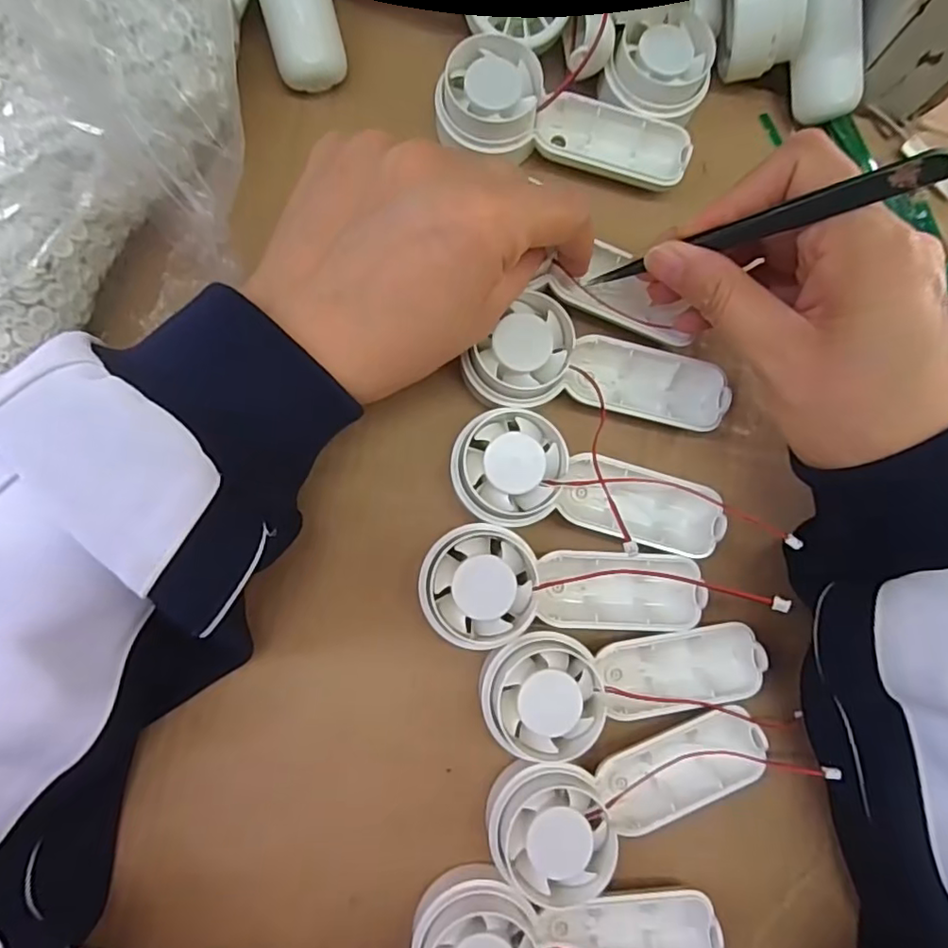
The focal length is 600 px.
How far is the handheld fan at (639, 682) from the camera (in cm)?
23.5
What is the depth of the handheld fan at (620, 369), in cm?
25.0
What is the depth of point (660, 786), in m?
0.217
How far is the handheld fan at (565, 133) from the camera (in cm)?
26.2
